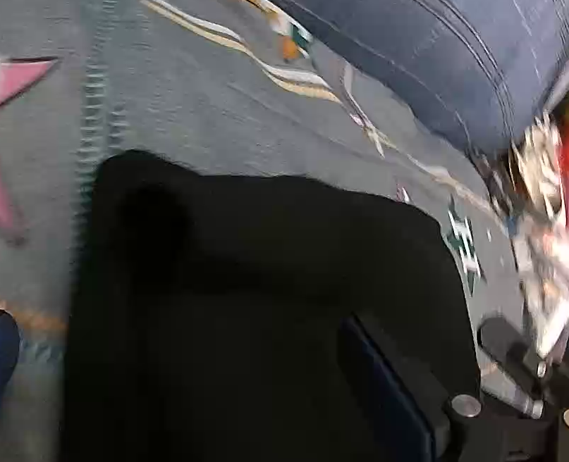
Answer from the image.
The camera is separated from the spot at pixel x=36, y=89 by 11.3cm.
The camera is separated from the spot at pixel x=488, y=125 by 59.4cm.
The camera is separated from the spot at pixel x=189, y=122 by 16.0cm.
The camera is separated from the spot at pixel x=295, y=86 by 24.1cm.
